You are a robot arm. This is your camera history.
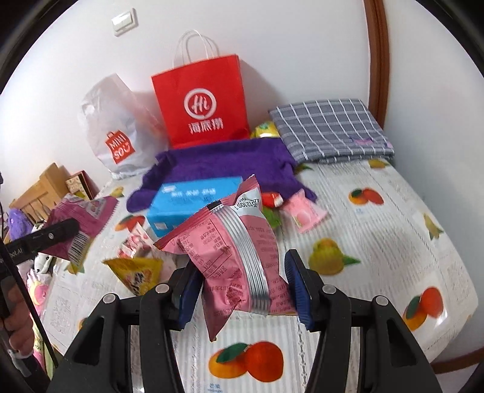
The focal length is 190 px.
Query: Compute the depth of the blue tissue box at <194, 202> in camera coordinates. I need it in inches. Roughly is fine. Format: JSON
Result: {"value_in": 11}
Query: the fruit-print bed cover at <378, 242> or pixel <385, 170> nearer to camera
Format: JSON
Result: {"value": "fruit-print bed cover at <378, 242>"}
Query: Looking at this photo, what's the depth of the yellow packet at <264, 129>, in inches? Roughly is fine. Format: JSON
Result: {"value_in": 19}
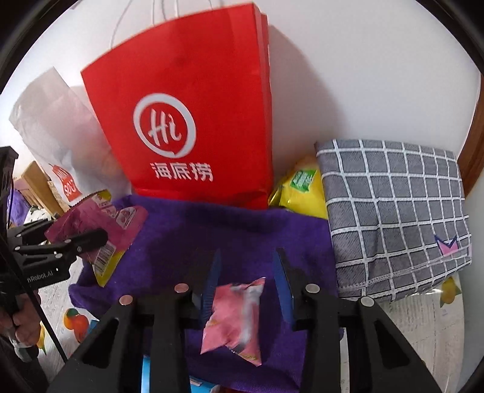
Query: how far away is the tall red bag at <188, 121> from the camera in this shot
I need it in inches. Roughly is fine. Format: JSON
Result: {"value_in": 7}
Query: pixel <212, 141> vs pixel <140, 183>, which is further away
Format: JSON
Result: {"value": "pixel <140, 183>"}
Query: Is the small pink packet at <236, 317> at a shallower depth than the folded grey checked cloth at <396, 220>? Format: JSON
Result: {"value": true}
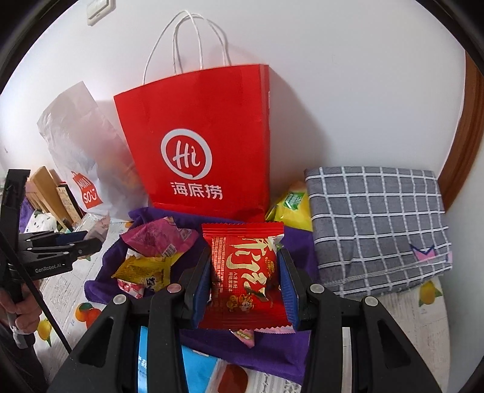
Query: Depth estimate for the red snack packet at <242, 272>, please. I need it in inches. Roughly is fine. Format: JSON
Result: {"value_in": 4}
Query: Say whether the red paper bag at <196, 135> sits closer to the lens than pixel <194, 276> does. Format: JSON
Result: {"value": false}
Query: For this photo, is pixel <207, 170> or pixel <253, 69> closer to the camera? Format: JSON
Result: {"value": "pixel <253, 69>"}
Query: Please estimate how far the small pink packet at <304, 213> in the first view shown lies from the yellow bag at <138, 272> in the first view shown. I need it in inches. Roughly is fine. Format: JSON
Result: {"value_in": 10}
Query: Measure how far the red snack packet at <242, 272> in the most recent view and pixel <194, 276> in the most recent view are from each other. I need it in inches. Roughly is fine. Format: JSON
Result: {"value_in": 1}
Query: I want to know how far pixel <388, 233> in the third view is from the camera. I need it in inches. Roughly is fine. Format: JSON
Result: {"value_in": 10}
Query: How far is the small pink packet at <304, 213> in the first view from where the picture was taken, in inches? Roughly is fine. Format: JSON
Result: {"value_in": 11}
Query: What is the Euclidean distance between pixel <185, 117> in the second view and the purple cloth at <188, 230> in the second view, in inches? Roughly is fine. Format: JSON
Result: {"value_in": 6}
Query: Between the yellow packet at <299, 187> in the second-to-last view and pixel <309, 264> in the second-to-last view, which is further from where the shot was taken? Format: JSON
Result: {"value": "yellow packet at <299, 187> in the second-to-last view"}
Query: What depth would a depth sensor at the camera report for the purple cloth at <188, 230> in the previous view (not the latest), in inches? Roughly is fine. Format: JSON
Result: {"value_in": 11}
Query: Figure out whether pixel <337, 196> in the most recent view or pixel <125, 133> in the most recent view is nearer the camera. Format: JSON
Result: {"value": "pixel <125, 133> in the most recent view"}
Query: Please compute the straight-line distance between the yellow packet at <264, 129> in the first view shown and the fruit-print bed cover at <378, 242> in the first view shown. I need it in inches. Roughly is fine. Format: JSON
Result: {"value_in": 16}
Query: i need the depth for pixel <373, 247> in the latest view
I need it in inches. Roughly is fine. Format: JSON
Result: {"value_in": 10}
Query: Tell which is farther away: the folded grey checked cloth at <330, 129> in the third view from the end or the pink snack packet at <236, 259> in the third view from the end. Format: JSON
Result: {"value": "folded grey checked cloth"}
